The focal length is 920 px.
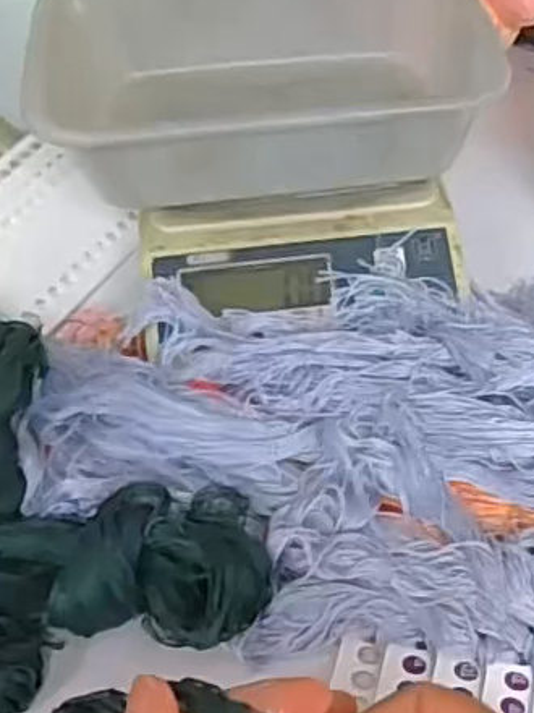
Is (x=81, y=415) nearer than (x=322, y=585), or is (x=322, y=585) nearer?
(x=322, y=585)

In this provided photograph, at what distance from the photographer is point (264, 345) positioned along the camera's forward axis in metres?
0.536

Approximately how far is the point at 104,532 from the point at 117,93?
0.342 m

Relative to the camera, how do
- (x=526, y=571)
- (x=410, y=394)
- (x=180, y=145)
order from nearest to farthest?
(x=526, y=571) → (x=410, y=394) → (x=180, y=145)

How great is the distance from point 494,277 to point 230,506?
27.2 cm

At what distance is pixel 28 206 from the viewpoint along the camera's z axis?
674mm

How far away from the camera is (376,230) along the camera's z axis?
59.2cm

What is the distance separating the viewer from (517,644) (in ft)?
1.407

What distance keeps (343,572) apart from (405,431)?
0.088 metres

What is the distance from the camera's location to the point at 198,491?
1.602 ft

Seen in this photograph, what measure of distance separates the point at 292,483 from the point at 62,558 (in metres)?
0.122

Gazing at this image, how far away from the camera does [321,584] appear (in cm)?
44.5

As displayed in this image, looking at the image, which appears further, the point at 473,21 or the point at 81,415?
the point at 473,21

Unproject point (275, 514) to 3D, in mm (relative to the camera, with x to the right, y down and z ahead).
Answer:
(5, 83, 478)

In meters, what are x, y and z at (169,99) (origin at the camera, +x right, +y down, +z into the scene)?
(-0.068, -0.180, 0.682)

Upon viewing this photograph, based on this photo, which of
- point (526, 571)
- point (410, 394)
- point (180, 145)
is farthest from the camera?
point (180, 145)

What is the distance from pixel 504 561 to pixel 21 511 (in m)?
0.257

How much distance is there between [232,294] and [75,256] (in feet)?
0.447

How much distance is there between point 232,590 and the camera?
0.429 m

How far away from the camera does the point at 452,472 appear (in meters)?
0.475

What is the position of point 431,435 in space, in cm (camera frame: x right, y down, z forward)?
(8.8, 4.2, 48.5)

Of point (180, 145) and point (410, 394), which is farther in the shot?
point (180, 145)

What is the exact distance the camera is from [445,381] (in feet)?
1.647
